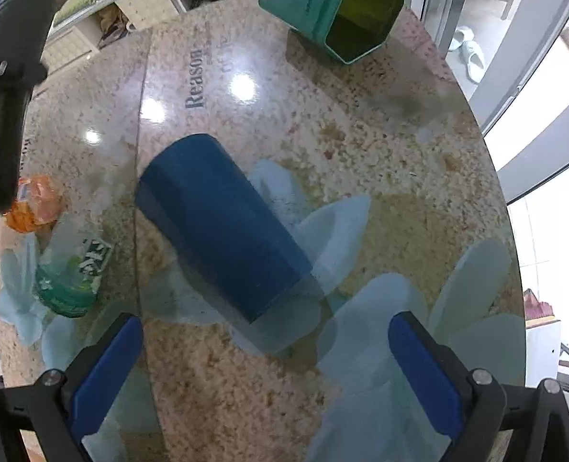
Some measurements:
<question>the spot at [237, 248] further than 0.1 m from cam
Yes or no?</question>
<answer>yes</answer>
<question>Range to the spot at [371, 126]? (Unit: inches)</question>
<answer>9 in</answer>
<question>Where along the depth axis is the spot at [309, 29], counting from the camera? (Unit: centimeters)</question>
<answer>20 cm</answer>
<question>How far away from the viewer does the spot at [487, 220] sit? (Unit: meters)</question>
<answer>0.20 m</answer>
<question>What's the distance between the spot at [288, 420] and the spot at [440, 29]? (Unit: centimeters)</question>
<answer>115 cm</answer>
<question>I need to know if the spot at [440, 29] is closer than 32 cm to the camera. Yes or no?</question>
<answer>no</answer>
